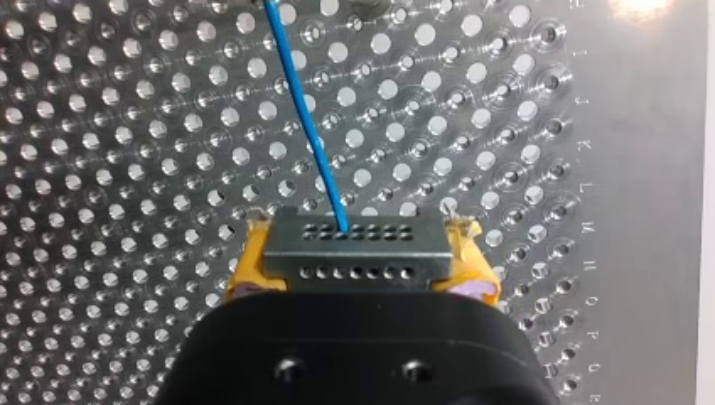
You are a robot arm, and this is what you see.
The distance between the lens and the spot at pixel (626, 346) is 263 mm.
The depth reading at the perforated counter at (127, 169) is 274 mm.
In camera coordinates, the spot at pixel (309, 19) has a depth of 232 mm.
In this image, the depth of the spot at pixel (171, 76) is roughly 252 mm.
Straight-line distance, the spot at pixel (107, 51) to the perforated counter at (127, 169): 61 mm.
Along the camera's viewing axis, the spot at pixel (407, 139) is 244 mm out.
